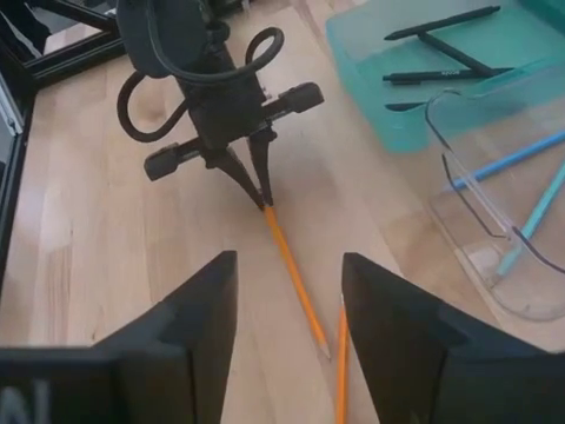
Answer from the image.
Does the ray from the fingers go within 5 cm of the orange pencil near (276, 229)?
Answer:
no
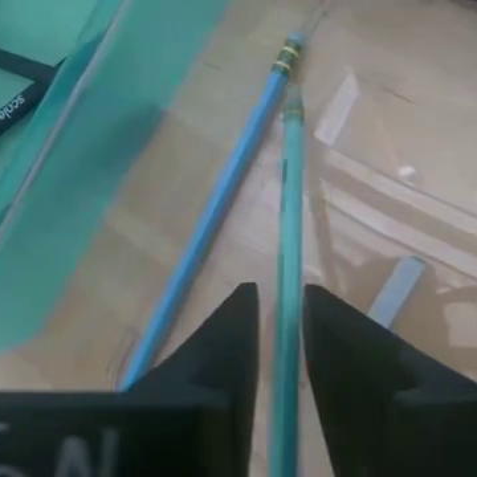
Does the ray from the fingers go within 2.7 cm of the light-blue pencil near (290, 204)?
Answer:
yes
